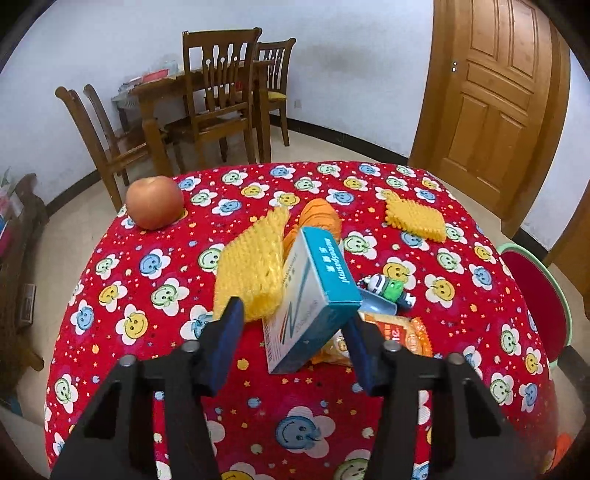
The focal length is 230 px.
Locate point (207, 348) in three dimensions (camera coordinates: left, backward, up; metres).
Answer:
(0.031, -0.073, -0.038)

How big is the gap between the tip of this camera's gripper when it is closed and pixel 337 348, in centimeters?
4.3

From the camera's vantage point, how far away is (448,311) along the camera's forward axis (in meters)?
0.167

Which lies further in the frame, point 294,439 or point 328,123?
point 328,123

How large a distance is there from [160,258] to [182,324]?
8.7 cm

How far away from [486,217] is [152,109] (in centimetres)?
212.1

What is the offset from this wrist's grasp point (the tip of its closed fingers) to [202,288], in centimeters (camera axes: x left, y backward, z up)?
(8.0, -5.8, -0.4)

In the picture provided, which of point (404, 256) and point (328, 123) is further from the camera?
point (328, 123)

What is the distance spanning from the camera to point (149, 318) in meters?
0.164

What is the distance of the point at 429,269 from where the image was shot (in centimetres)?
20.1

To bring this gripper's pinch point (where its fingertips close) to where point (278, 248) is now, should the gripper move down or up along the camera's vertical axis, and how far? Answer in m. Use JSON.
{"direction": "up", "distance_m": 0.032}

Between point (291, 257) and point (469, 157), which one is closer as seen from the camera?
point (291, 257)

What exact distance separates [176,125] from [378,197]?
123.4 centimetres

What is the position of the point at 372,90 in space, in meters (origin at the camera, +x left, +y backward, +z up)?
(-0.579, -1.292, 1.117)

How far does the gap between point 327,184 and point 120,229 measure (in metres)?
0.299

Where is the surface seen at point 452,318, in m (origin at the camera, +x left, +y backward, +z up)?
(-0.146, -0.162, -0.068)

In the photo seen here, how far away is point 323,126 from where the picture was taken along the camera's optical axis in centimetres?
178.6

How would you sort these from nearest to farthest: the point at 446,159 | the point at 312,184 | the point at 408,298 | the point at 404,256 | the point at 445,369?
the point at 445,369
the point at 408,298
the point at 404,256
the point at 312,184
the point at 446,159

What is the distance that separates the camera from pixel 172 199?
0.786ft

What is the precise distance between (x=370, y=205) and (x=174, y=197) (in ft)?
0.796

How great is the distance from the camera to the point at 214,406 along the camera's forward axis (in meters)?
0.121

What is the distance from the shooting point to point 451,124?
1.177 meters

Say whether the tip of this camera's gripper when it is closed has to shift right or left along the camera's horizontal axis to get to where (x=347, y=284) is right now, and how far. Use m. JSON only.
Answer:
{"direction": "right", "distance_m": 0.023}

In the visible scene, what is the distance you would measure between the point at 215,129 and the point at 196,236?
98.0cm

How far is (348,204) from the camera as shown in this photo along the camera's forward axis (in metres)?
0.274

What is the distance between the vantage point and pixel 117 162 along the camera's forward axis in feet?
2.740

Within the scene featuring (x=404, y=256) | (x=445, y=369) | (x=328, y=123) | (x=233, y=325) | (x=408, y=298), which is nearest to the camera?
(x=445, y=369)
